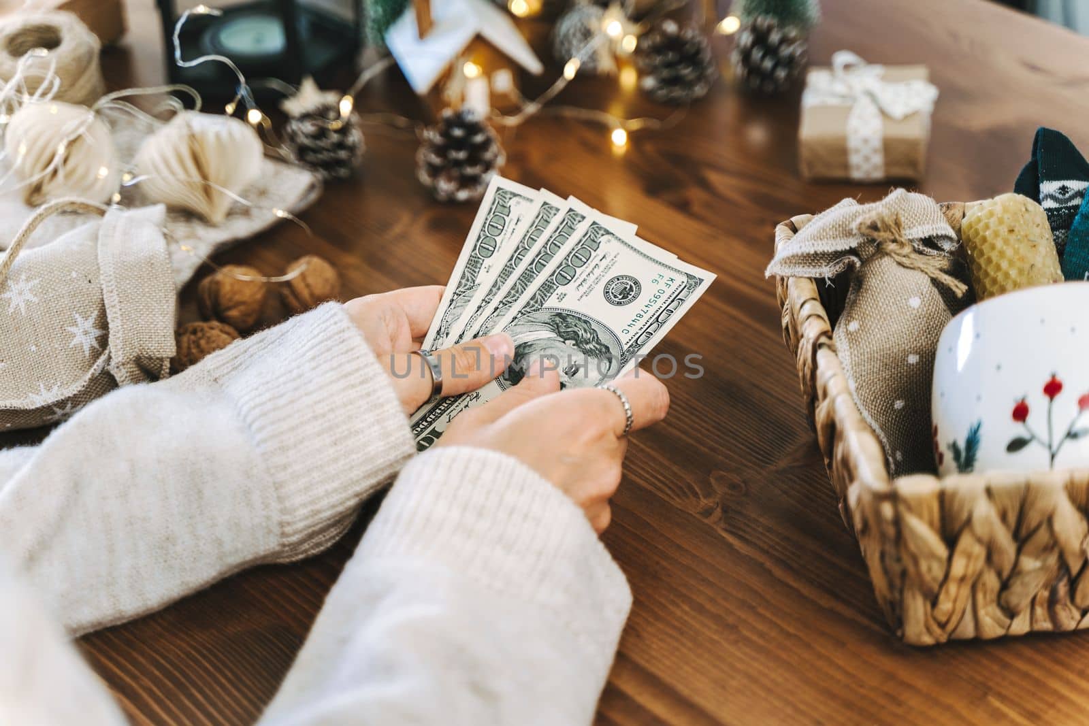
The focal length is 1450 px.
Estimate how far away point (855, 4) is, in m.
0.995
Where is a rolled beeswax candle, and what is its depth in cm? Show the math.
Location: (1009, 245)
Endpoints: (985, 201), (1030, 286)
Size in pixels = sqrt((1030 - 985)**2 + (286 - 201)**2) = 96 px
Physical size ~ 4.5 cm
Depth = focal length * physical size / size in pixels = 1450 * 4.5 / 96 = 68.0 cm
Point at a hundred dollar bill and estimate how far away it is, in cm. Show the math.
Location: (585, 317)
Endpoints: (413, 428), (678, 260)
Size in pixels = sqrt((678 - 413)**2 + (428 - 260)**2) = 314 px
Physical size ~ 15.8 cm
Depth = focal length * physical size / size in pixels = 1450 * 15.8 / 314 = 73.0 cm
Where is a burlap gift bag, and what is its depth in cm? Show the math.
Location: (887, 309)
Endpoints: (870, 205), (914, 473)
Size in pixels = sqrt((914 - 870)**2 + (473 - 205)**2) = 272 px
Physical size ~ 12.5 cm
Depth = focal length * physical size / size in pixels = 1450 * 12.5 / 272 = 66.6 cm
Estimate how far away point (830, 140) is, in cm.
83.6
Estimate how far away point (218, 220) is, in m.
0.812
